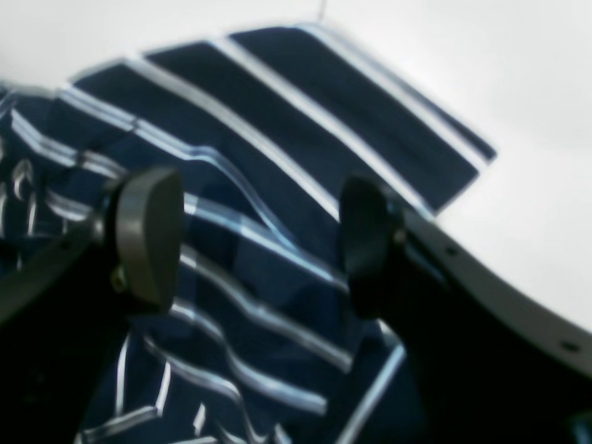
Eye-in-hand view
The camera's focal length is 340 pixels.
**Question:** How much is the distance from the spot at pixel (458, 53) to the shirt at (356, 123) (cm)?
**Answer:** Approximately 4.9 cm.

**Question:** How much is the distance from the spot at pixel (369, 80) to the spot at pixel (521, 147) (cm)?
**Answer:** Approximately 6.8 cm.

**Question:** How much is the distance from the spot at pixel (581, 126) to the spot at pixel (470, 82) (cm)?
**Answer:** Approximately 4.4 cm.

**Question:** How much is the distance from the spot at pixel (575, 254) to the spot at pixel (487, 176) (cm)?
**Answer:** Approximately 4.5 cm.

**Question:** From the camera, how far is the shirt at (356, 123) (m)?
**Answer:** Approximately 0.157 m.

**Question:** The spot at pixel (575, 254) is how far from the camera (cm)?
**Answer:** Approximately 14.8 cm.

